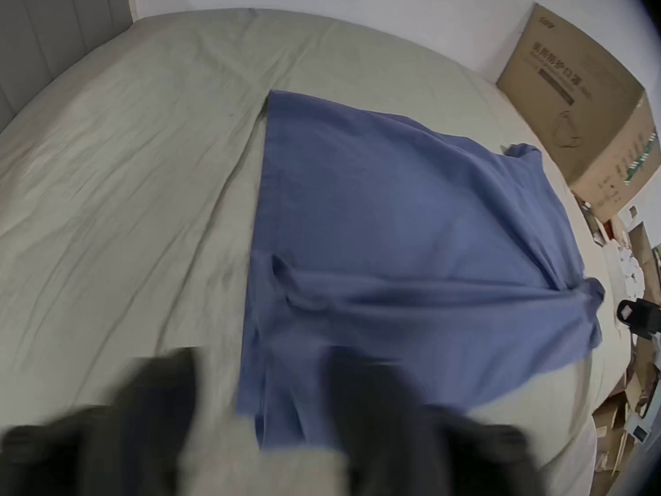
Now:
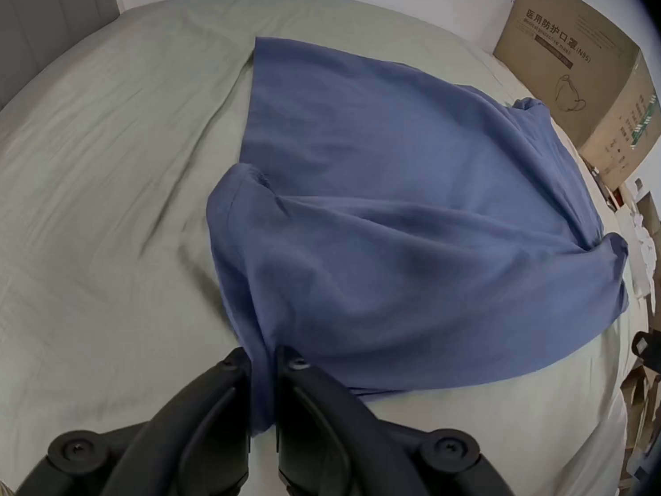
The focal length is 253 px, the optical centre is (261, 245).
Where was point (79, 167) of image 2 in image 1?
[106, 210]
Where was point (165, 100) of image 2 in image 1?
[185, 148]
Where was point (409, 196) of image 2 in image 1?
[391, 261]
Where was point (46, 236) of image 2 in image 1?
[80, 275]
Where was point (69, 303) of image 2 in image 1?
[109, 340]
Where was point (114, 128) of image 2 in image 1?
[137, 173]
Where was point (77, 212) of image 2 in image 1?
[109, 258]
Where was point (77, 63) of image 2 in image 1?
[92, 81]
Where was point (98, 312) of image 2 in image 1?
[136, 349]
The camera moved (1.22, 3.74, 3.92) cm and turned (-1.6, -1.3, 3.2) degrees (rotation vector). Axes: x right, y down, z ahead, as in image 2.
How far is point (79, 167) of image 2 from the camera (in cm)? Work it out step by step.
Match in image 1: (106, 210)
Lens distortion: too large to triangulate
Depth by eye ~ 17.7 cm
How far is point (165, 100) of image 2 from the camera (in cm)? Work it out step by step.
Match in image 1: (185, 148)
Lens distortion: too large to triangulate
Depth by eye ~ 21.2 cm
